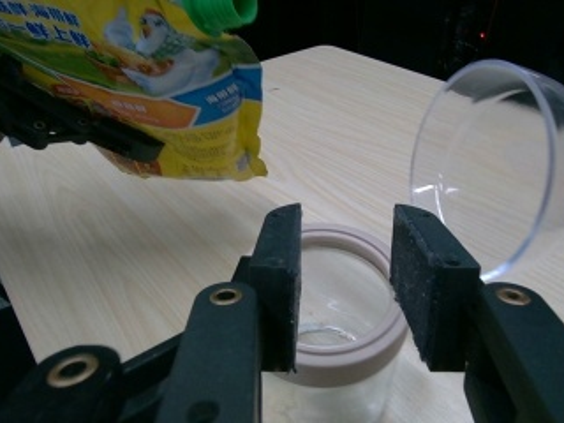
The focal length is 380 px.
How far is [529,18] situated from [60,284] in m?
1.973

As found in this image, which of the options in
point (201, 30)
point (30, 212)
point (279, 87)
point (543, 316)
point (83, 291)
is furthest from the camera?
point (279, 87)

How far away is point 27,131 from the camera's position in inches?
8.93

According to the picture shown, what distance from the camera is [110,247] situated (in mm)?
323

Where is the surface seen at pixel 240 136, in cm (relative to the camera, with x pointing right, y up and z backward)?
(-2.5, 4.6, -23.8)

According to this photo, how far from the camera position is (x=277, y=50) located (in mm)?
1551

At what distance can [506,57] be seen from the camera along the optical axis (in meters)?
1.687

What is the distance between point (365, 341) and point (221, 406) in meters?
0.103

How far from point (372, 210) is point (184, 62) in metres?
0.223

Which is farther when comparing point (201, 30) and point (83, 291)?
point (83, 291)

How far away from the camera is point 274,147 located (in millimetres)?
437

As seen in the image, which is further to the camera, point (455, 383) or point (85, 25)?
point (455, 383)

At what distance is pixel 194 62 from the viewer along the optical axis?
0.175 m

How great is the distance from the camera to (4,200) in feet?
1.246

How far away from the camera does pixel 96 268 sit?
1.007ft

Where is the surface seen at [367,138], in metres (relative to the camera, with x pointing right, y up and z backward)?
(0.102, 0.087, -0.447)

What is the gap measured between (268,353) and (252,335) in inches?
0.78

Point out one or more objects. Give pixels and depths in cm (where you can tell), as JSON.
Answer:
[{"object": "pouch", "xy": [127, 80], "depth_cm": 19.0}, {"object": "open jar", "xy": [339, 309]}]
